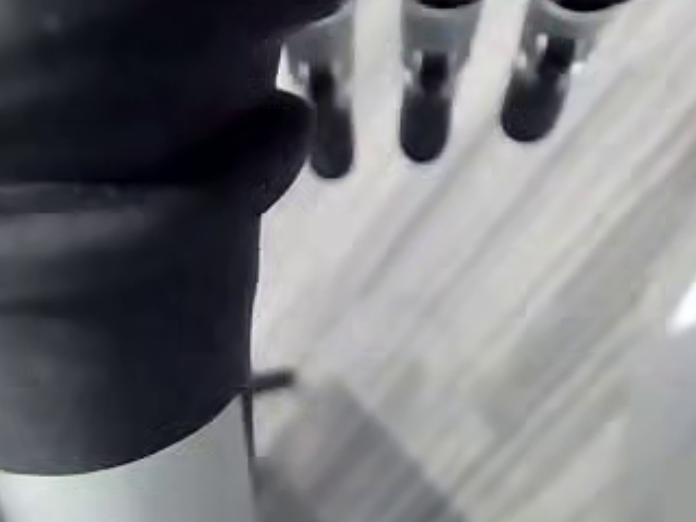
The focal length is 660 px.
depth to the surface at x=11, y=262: 5cm
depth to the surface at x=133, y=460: 6cm
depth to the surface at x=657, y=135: 53cm
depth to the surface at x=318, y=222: 73cm
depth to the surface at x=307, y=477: 79cm
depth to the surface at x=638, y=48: 53cm
